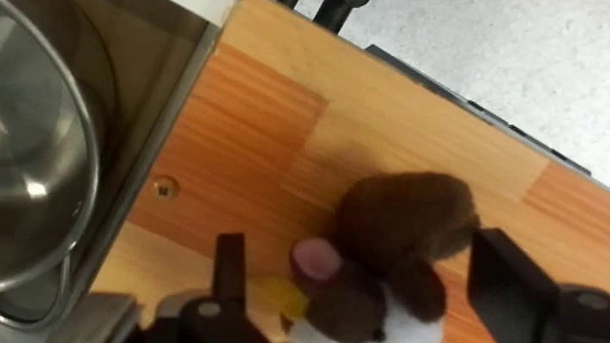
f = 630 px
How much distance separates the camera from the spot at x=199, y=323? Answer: Roughly 0.115 m.
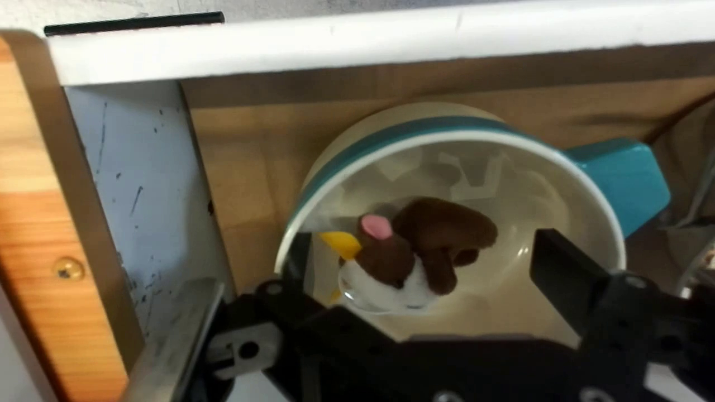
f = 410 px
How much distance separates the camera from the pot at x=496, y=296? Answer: Roughly 0.188 m.
